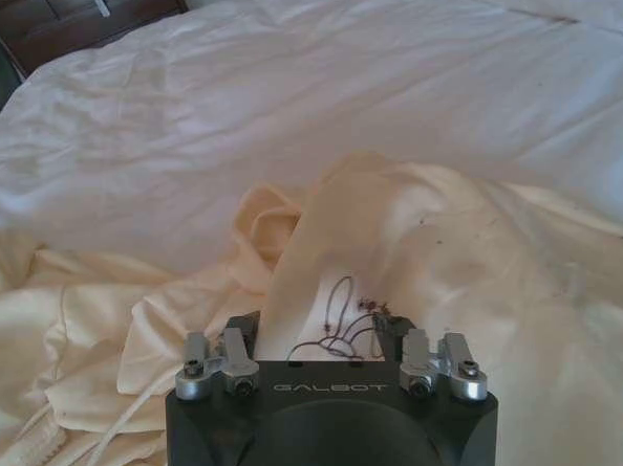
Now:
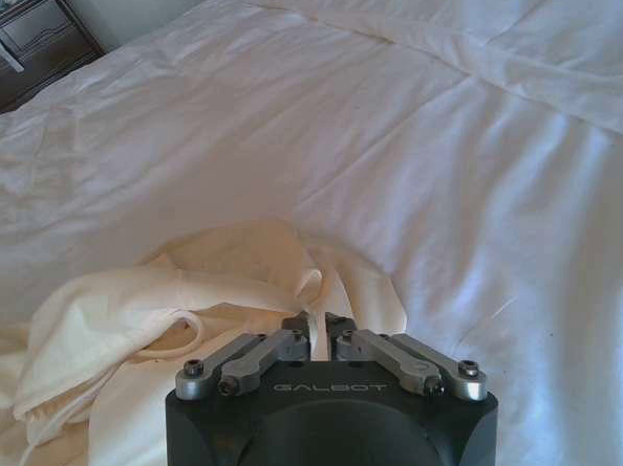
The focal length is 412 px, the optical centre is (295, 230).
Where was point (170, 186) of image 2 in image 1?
[283, 139]
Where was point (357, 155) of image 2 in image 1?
[542, 137]
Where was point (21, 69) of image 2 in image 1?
[107, 14]
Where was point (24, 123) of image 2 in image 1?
[110, 59]
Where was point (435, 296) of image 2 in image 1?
out of view
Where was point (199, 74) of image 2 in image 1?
[314, 34]
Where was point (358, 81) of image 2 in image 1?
[532, 57]
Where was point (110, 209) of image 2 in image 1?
[208, 153]
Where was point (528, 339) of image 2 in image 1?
out of view
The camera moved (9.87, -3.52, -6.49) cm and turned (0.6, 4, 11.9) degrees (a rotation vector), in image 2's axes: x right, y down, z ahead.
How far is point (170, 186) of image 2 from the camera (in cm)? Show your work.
Match in image 1: (283, 139)
Lens distortion: small
Corrected for the turn = (283, 139) rotated by (-0.6, -4, -11.9) degrees = (236, 150)
Shift in x = 236 − 170 = 66 px
Pixels from centre = 236 − 295 = -59 px
Depth = (focal length × move right − pixels from centre × move ahead) ÷ shift = (412 × 9.87 − (-59) × (-6.49)) ÷ 66 = (4066.44 − 382.91) ÷ 66 = 3683.53 ÷ 66 = 55.8 cm
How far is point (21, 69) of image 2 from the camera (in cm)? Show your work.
Match in image 1: (107, 14)
Lens distortion: small
Corrected for the turn = (107, 14) rotated by (-0.6, -4, -11.9) degrees = (30, 59)
Shift in y = 59 − 69 = -10 px
Pixels from centre = 59 − 230 = -171 px
Depth = (focal length × move down − pixels from centre × move ahead) ÷ shift = (412 × (-3.52) − (-171) × (-6.49)) ÷ (-10) = (-1450.24 − 1109.79) ÷ (-10) = -2560.03 ÷ (-10) = 256.0 cm
